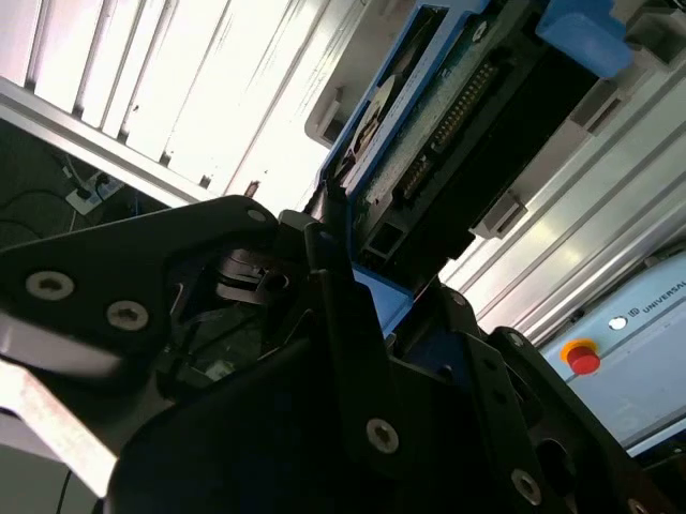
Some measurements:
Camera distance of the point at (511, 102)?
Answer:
about 3.9 inches
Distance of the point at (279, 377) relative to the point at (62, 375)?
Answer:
about 1.3 inches
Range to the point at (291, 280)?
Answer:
about 4.4 inches
